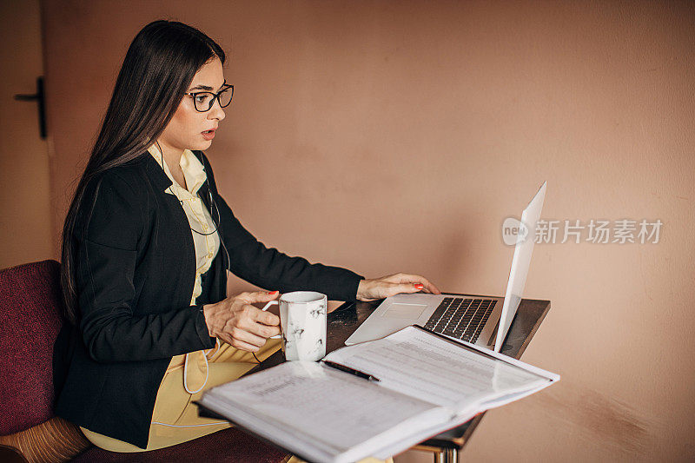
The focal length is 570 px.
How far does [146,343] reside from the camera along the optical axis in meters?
1.09

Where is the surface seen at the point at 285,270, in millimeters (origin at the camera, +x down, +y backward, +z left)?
(111, -1616, 176)

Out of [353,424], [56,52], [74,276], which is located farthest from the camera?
[56,52]

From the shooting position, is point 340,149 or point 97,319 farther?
point 340,149

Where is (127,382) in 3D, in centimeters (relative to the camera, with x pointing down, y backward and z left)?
(31, -116, 45)

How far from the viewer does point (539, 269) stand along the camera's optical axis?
1.80 meters

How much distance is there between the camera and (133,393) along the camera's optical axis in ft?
3.79

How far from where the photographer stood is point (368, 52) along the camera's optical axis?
6.47ft

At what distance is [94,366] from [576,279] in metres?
1.37

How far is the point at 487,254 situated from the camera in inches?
73.2

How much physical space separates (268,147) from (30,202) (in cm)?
162

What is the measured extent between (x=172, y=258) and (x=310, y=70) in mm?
1062

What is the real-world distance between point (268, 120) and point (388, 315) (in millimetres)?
1131

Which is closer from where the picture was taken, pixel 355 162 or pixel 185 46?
pixel 185 46

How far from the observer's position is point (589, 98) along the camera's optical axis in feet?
5.49

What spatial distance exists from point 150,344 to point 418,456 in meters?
1.25

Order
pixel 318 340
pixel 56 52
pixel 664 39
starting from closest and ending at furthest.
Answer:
pixel 318 340 < pixel 664 39 < pixel 56 52

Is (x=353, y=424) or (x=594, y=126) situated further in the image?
(x=594, y=126)

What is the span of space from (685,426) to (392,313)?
3.33 feet

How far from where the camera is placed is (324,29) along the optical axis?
6.68 ft

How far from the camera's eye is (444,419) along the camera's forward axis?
2.55 ft

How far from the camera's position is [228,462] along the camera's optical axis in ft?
3.73

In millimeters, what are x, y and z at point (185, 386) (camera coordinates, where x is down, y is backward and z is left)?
(331, -1221, 347)
